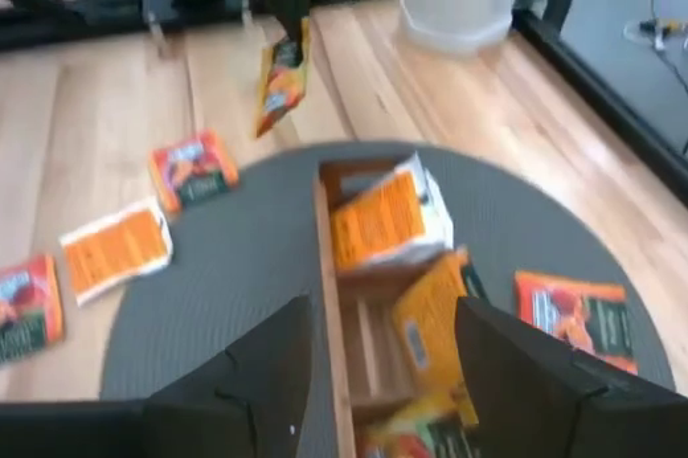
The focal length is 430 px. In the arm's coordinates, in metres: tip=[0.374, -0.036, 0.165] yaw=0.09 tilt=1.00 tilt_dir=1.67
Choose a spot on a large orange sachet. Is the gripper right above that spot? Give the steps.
Large orange sachet: at (9, 302)
Where the gripper would land: (371, 439)
Gap right in the picture ≈ -0.254 m
Gap up in the picture ≈ 0.093 m
Picture right, in the arm's axes = (cos(yaw), sin(yaw)) = (cos(0.09), sin(0.09)) = (0.996, 0.090)
Picture up, in the arm's axes = (-sin(yaw), cos(yaw)) = (-0.090, 0.996)
Move = gap right × picture right + gap up × picture up = -0.254 × (0.996, 0.090) + 0.093 × (-0.090, 0.996) = (-0.261, 0.070) m
New position = tip + move = (0.374, -0.036) + (-0.261, 0.070) = (0.113, 0.034) m
Distance to move = √((-0.261)² + 0.070²) = 0.270 m
Lined up (within 0.02 m)? 0.270 ≥ 0.02, so no
